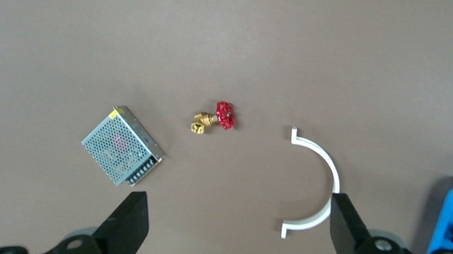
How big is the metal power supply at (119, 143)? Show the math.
Physical size ≈ 12.6 cm
Edge pixels: (102, 123), (145, 174)
Size in pixels = √((145 - 102)² + (174 - 123)²) = 67 px
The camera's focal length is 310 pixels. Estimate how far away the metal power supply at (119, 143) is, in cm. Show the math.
Depth = focal length × physical size / size in pixels = 310 × 12.6 / 67 = 58.3 cm
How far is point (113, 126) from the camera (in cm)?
57.7
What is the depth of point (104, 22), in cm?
60.7
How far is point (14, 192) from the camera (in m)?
0.65
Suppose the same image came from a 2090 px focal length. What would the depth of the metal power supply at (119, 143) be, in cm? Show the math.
Depth = focal length × physical size / size in pixels = 2090 × 12.6 / 67 = 393.0 cm
